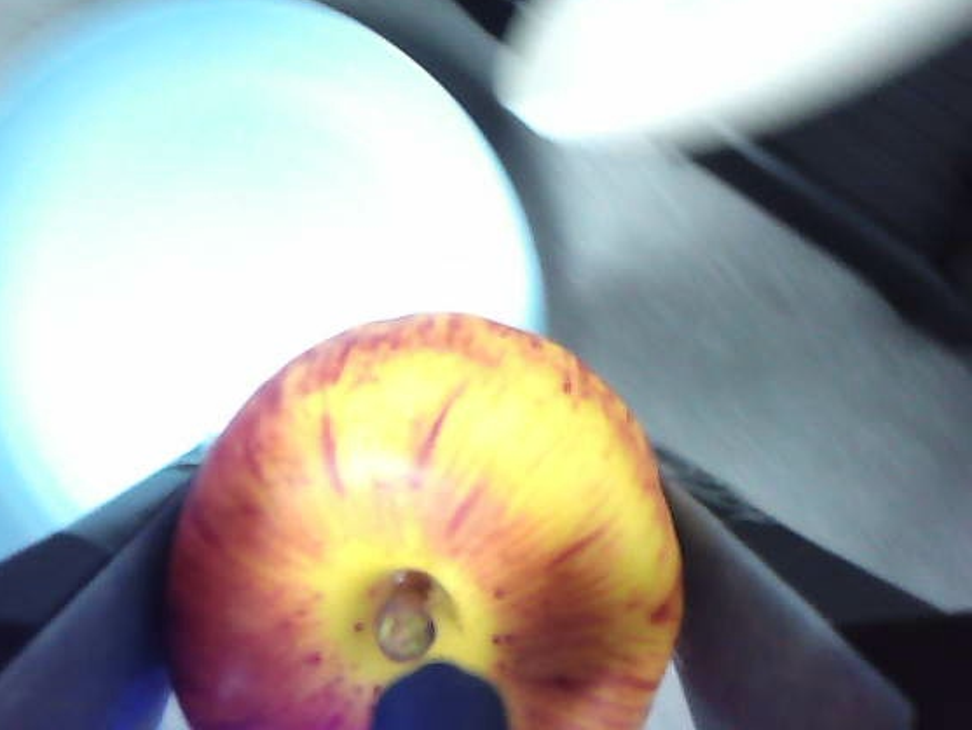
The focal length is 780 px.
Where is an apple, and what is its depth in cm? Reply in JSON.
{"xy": [435, 493], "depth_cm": 8.6}
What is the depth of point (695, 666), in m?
0.107
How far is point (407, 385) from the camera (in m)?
0.091
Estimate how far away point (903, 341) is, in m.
0.235
